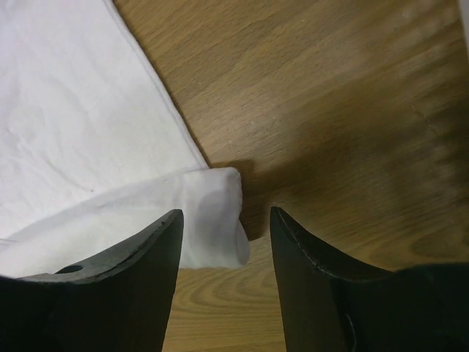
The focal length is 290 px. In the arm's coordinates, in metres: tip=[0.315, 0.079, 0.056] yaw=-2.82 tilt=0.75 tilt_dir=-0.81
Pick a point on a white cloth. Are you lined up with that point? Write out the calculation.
White cloth: pixel (100, 155)
Going straight down, the gripper lands at: (240, 204)
Offset right in the picture ≈ -0.108 m
Offset up in the picture ≈ 0.024 m
Picture right, in the arm's axes = (cos(yaw), sin(yaw)) = (cos(-2.82), sin(-2.82)) = (-0.949, -0.316)
Picture up, in the arm's axes = (-sin(yaw), cos(yaw)) = (0.316, -0.949)
Move = offset right * picture right + offset up * picture up = -0.108 * (-0.949, -0.316) + 0.024 * (0.316, -0.949) = (0.110, 0.011) m
Goal = tip + move = (0.315, 0.079) + (0.110, 0.011) = (0.425, 0.090) m
Length of the move = sqrt(0.110^2 + 0.011^2) = 0.111 m
Lined up (within 0.02 m)? 0.111 >= 0.02, so no
